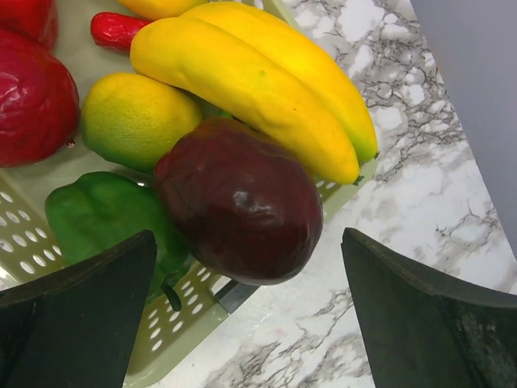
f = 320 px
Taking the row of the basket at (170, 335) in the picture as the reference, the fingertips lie above it.
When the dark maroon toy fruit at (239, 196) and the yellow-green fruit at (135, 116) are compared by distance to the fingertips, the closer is the dark maroon toy fruit.
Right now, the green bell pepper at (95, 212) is 84 millimeters from the gripper tips.
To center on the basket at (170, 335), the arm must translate left.
